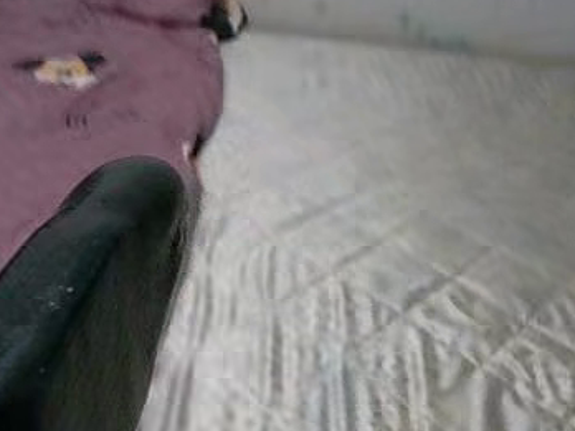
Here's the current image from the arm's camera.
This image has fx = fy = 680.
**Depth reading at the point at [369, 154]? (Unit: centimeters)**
99.5 cm

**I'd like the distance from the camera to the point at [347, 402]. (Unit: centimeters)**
61.2 cm

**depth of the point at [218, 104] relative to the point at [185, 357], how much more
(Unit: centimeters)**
42.1 cm

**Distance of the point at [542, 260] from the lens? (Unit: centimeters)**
81.0 cm

